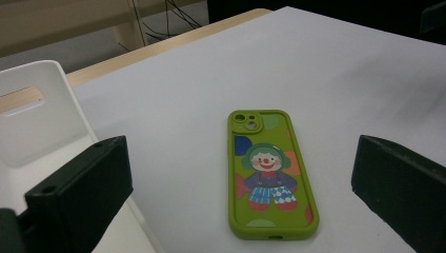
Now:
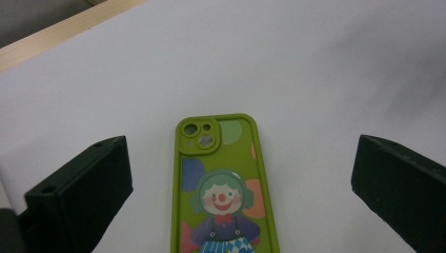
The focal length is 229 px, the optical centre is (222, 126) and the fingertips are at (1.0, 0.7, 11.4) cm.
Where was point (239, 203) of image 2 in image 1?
[279, 165]
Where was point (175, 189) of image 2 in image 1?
[229, 154]
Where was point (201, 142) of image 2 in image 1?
[248, 126]
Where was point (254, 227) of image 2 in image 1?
[292, 180]
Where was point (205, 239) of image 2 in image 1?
[255, 186]
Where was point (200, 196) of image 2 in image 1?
[249, 159]
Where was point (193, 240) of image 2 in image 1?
[245, 186]
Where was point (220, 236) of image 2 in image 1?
[266, 184]
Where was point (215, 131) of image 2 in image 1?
[258, 120]
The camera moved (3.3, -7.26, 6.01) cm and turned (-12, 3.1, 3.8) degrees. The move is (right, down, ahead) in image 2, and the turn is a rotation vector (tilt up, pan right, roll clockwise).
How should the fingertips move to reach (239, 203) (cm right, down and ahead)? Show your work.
In image 1: (279, 165)
Lens distortion: small
Without the rotation = (279, 165) rotated by (12, -3.1, -3.8) degrees = (266, 113)
Disparity in y = 113 - 203 = -90 px
Pixels from centre = 113 - 126 = -13 px
Depth = (focal length * move down - pixels from centre * move ahead) / disparity = (229 * (-7.26) - (-13) * 6.01) / (-90) = (-1662.54 - (-78.13)) / (-90) = -1584.41 / (-90) = 17.6 cm
Right of the camera = (x - centre x) * depth / focal length = (239 - 222) * 17.6 / 229 = 1.3 cm
Down from the camera = (y - centre y) * depth / focal length = (203 - 126) * 17.6 / 229 = 5.9 cm
Offset = (right, down, depth) - fingertips = (1.3, 5.9, 17.6) - (1.0, 0.7, 11.4) = (0.3, 5.2, 6.2) cm
Between the fingers? no
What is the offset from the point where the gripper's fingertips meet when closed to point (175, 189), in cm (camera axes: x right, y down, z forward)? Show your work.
In image 1: (229, 154)
Lens distortion: small
Without the rotation = (229, 154) rotated by (12, -3.1, -3.8) degrees = (217, 106)
Disparity in y = 106 - 189 = -83 px
Pixels from centre = 106 - 126 = -20 px
Depth = (focal length * move down - pixels from centre * move ahead) / disparity = (229 * (-7.26) - (-20) * 6.01) / (-83) = (-1662.54 - (-120.2)) / (-83) = -1542.34 / (-83) = 18.6 cm
Right of the camera = (x - centre x) * depth / focal length = (175 - 222) * 18.6 / 229 = -3.8 cm
Down from the camera = (y - centre y) * depth / focal length = (189 - 126) * 18.6 / 229 = 5.1 cm
Offset = (right, down, depth) - fingertips = (-3.8, 5.1, 18.6) - (1.0, 0.7, 11.4) = (-4.8, 4.4, 7.2) cm
Between the fingers? no
